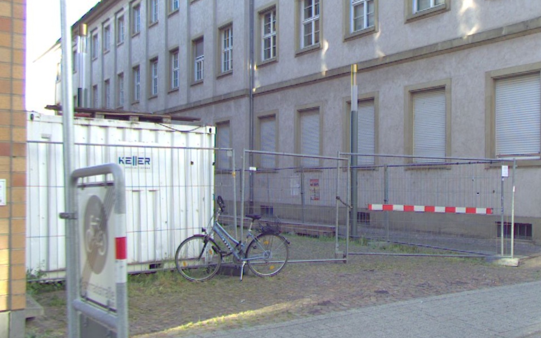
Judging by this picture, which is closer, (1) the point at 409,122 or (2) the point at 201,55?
(1) the point at 409,122

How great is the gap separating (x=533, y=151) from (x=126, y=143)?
9676mm

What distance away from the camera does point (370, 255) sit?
426 inches

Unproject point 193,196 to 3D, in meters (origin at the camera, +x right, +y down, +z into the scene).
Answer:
(-1.27, 0.44, 9.34)

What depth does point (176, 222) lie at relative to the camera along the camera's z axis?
9.09 meters

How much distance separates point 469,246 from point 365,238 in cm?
253

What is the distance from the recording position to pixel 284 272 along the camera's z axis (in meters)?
8.91

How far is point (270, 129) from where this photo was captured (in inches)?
891

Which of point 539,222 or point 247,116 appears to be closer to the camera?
point 539,222

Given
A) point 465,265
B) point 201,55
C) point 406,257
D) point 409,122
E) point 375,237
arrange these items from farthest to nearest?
point 201,55
point 409,122
point 375,237
point 406,257
point 465,265

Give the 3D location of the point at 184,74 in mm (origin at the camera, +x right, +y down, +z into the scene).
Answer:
(-4287, -4544, 28252)

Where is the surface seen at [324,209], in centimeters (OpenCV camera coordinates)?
(191, 138, 1936)

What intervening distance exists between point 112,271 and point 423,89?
10982mm

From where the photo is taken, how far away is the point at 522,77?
43.9 feet

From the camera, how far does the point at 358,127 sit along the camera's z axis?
1822 cm

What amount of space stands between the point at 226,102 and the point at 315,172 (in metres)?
6.64

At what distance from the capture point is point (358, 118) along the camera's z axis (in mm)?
18276

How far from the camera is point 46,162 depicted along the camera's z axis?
7943mm

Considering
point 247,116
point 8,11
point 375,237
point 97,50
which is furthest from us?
point 97,50

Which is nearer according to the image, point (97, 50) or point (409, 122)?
point (409, 122)

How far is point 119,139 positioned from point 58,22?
18.2 ft

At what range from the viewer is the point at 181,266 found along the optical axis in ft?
30.6

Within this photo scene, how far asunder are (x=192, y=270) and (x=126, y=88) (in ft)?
91.8
